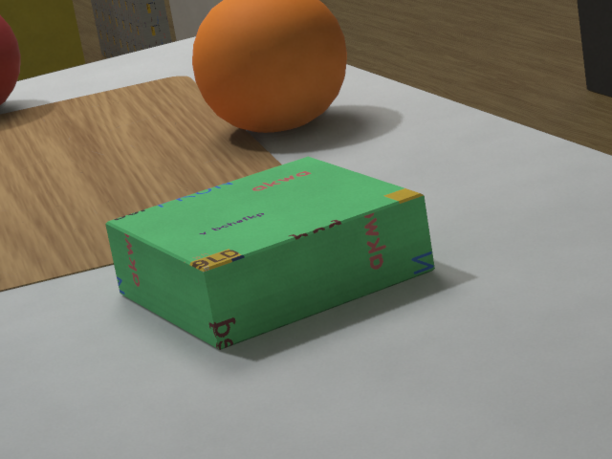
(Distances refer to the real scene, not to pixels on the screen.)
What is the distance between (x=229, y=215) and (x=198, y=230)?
0.015m

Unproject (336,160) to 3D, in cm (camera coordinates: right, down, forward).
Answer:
(1.3, -3.0, 73.5)

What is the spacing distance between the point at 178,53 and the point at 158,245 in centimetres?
42.8

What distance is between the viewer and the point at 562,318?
53.4 centimetres

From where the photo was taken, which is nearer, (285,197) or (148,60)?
(285,197)

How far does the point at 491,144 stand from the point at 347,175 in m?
0.123

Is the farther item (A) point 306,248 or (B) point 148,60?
(B) point 148,60

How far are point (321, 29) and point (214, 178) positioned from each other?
0.086 m

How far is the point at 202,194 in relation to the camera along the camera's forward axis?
0.621 meters

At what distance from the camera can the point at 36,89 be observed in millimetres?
959

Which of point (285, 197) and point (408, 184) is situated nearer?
point (285, 197)

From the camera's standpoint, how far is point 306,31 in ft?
2.486

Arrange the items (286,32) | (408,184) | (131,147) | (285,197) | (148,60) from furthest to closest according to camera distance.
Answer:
1. (148,60)
2. (131,147)
3. (286,32)
4. (408,184)
5. (285,197)

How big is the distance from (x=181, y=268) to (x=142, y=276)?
37 mm

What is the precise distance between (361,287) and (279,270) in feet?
0.109

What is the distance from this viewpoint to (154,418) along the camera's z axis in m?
0.512

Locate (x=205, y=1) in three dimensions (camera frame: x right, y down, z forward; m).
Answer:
(-0.143, -0.324, 2.448)

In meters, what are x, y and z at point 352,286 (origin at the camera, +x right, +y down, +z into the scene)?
(0.015, 0.019, 0.575)

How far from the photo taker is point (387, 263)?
1.903ft

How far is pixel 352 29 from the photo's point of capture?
4102 mm

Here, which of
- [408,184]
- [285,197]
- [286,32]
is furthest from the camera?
[286,32]

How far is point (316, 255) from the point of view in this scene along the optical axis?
0.565 m

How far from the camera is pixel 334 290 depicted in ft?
1.874
